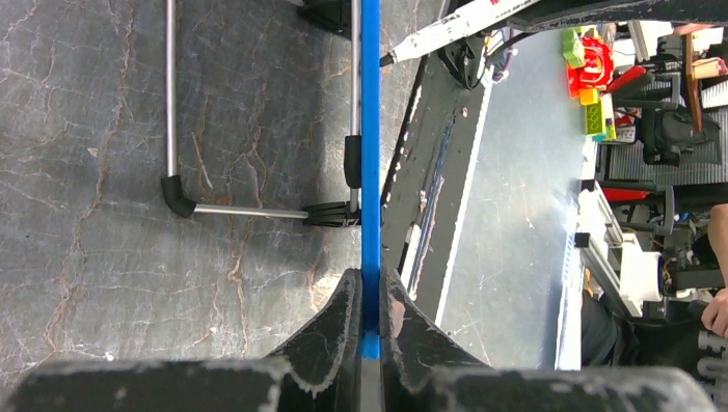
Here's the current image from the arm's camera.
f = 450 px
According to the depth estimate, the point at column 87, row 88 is 0.231 meters from the camera.
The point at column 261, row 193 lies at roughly 0.304 meters from the camera.
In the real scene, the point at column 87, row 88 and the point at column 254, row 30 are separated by 0.118 meters, point to point.
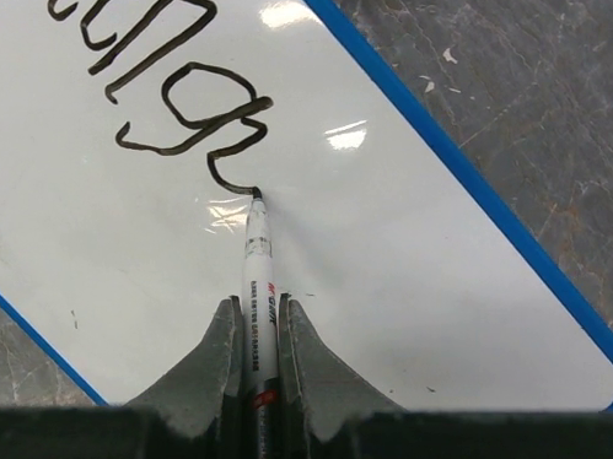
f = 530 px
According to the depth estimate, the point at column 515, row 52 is 0.367 meters from the camera.
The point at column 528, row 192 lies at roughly 0.362 meters from the camera.
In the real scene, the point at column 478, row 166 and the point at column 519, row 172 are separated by 0.030 meters, point to point.
